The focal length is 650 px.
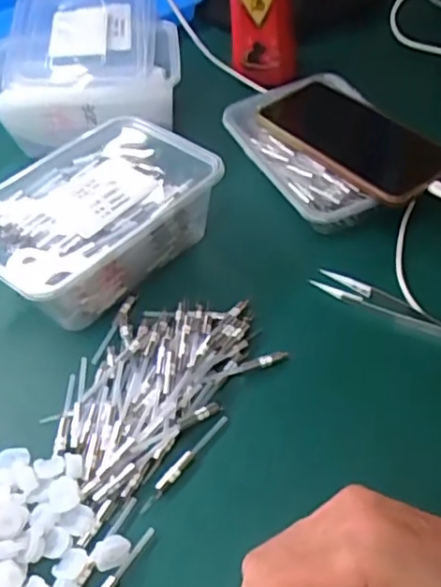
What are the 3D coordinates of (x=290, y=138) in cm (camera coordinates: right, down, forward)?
(5.9, -12.8, 54.0)

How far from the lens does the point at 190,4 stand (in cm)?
78.4

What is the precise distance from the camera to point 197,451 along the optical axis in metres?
0.39

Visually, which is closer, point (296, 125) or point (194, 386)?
point (194, 386)

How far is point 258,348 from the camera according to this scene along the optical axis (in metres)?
0.43

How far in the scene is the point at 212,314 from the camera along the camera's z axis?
45.6 cm

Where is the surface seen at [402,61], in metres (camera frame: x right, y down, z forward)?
(0.189, -0.240, 0.672)

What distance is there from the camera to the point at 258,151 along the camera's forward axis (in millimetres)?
546

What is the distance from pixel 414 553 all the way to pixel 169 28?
0.55 meters

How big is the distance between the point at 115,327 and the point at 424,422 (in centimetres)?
22.0

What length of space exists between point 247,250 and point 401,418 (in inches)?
7.03

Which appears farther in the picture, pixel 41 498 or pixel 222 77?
pixel 222 77

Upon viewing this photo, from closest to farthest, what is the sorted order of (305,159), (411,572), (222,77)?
(411,572)
(305,159)
(222,77)

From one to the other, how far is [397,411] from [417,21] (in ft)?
1.56

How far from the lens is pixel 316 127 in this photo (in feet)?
1.95

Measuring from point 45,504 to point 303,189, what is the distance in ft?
0.96

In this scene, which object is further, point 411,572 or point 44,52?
point 44,52

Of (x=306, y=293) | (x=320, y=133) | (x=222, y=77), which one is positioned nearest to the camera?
(x=306, y=293)

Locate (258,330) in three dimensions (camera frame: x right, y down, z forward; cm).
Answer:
(2.7, 2.6, 44.7)

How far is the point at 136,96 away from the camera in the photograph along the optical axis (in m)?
0.59

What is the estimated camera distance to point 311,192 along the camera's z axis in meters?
0.50

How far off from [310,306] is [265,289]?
0.119 feet

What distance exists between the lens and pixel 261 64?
64.5cm
